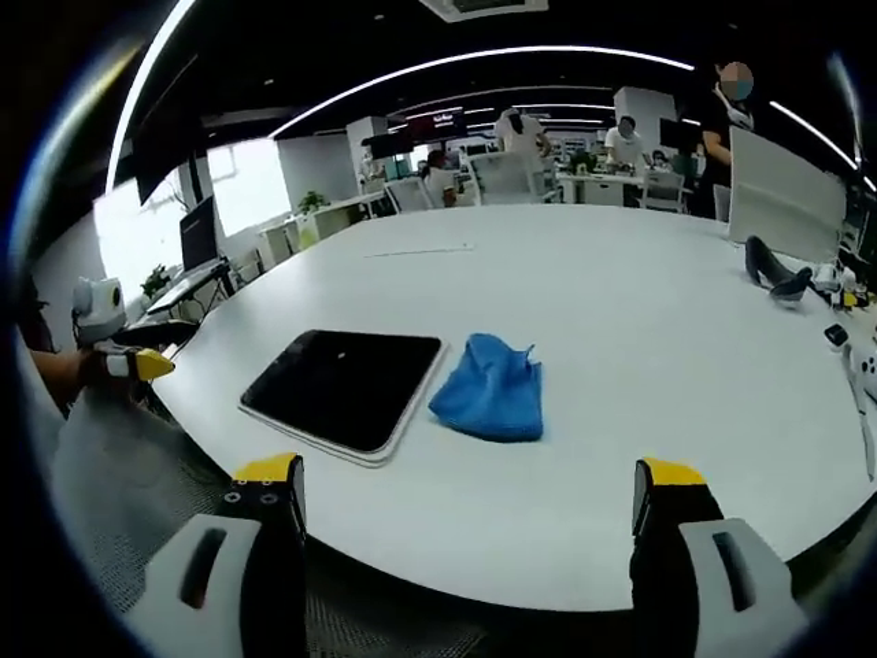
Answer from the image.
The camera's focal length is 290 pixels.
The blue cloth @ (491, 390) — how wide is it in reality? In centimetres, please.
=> 8.0
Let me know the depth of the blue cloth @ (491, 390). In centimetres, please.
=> 22.7
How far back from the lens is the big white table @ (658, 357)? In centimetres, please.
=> 24.7
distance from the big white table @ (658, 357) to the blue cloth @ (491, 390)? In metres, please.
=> 0.188
